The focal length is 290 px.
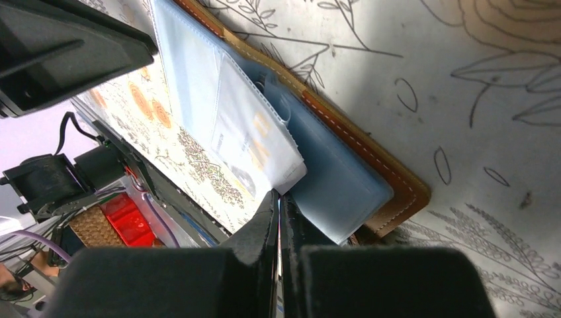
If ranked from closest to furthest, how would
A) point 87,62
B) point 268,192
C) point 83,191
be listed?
point 268,192
point 87,62
point 83,191

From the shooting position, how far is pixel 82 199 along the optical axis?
1.418 feet

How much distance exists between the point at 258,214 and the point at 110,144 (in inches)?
17.91

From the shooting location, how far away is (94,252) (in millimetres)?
34

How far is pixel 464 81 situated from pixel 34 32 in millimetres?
199

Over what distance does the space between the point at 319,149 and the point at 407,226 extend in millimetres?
45

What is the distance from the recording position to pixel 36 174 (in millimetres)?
397

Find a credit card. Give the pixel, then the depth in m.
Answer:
(255, 142), 0.135 m

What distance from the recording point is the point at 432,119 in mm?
81

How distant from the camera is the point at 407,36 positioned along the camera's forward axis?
0.074 meters

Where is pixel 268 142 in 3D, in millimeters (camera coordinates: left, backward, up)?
(6, -124, 8)

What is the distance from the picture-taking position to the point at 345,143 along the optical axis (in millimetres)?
106

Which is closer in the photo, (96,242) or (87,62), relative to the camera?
(87,62)

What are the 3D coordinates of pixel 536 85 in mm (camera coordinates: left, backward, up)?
(-55, -61, 17)

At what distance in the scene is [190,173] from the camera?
280 millimetres

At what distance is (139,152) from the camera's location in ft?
1.307

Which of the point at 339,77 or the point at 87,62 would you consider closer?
the point at 339,77

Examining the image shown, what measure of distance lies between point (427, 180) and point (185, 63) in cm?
12.5
